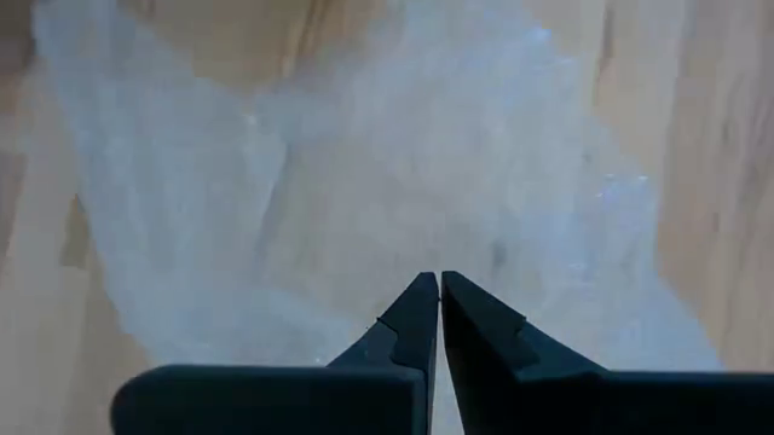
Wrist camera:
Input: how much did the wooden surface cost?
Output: can't tell from the photo
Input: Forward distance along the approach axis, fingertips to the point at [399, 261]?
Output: 0.087 m along the approach axis.
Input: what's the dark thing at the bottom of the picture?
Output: the gripper's black fingers
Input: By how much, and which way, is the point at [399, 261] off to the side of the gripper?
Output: That's 0.005 m left.
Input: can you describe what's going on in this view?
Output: a thin, see-through whitish sheet, which looks like plastic, is spread out over a light wood surface. black gripper fingers come in from the bottom with their tips close together. the picture is a bit blurry.
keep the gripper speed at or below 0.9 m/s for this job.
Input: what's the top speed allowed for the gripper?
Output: 0.9 m/s
